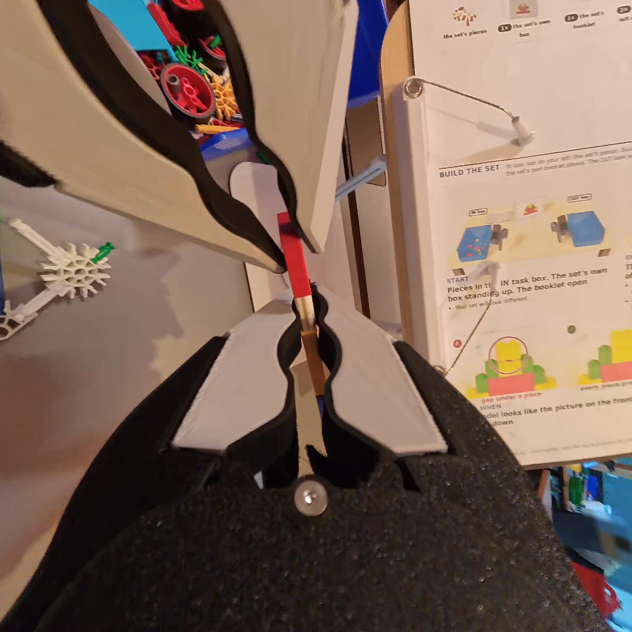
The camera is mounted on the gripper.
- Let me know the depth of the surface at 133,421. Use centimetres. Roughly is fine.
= 7
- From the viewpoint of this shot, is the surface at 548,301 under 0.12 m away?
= No.
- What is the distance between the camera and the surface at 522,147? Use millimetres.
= 207
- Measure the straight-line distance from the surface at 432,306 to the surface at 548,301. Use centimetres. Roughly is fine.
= 10
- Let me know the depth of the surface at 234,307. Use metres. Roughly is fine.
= 0.29
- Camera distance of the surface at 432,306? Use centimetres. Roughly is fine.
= 20
